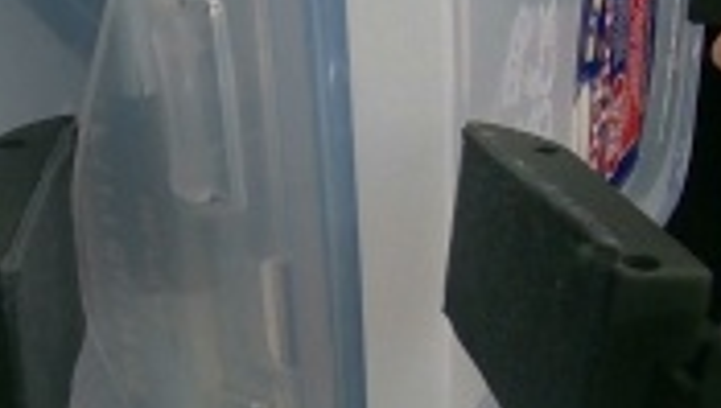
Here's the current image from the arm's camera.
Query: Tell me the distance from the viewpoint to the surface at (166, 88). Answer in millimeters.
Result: 105 millimeters.
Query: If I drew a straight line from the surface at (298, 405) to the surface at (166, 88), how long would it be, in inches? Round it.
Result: 2 inches.
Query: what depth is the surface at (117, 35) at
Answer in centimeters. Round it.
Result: 11 centimeters.
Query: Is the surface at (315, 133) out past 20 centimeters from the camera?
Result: No.
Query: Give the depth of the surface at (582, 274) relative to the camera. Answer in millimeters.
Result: 88 millimeters.
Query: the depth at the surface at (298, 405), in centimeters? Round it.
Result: 12 centimeters.
